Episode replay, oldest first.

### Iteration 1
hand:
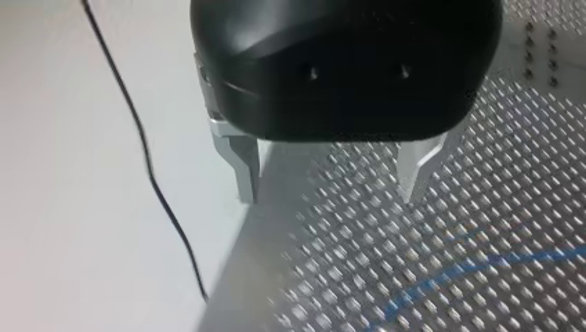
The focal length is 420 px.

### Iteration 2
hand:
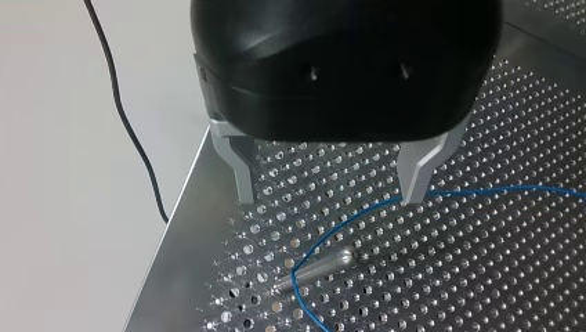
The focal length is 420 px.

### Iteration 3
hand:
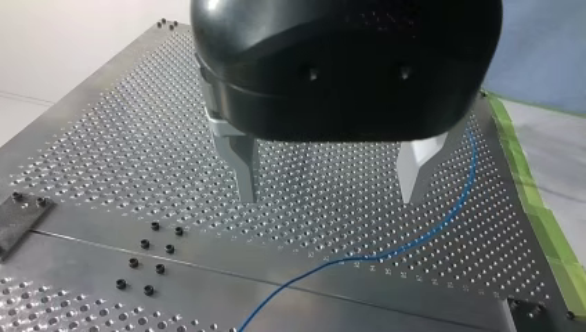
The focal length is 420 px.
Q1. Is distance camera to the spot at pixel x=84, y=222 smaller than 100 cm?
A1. Yes.

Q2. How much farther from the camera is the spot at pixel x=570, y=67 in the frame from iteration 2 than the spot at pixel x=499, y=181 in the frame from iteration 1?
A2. 17.3 cm.

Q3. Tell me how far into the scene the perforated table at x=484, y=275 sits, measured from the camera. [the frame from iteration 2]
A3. 44.1 cm.

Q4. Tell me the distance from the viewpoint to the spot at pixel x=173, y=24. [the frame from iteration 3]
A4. 103.7 cm.

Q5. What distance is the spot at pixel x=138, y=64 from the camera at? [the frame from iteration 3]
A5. 84.4 cm.

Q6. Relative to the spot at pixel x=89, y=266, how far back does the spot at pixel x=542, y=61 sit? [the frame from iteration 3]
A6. 73.9 cm.

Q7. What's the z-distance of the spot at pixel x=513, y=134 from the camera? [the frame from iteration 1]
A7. 45.7 cm.

